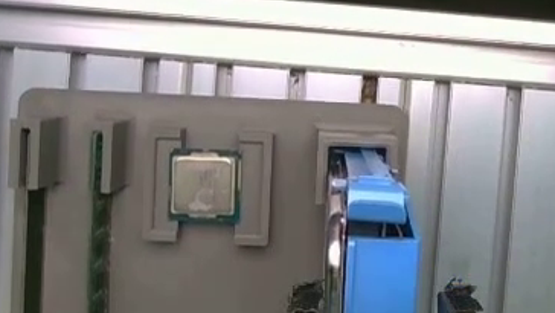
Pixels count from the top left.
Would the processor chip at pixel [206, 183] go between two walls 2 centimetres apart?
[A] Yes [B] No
[B]
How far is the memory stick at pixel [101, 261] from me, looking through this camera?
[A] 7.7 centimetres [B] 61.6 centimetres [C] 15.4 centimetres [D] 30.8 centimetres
[D]
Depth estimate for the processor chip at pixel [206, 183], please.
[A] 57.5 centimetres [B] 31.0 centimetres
[B]
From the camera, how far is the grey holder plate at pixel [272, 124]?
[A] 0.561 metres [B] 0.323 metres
[B]
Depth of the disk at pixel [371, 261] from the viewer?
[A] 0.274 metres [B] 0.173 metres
[B]
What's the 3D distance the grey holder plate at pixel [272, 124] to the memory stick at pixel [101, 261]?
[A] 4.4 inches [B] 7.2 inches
[A]
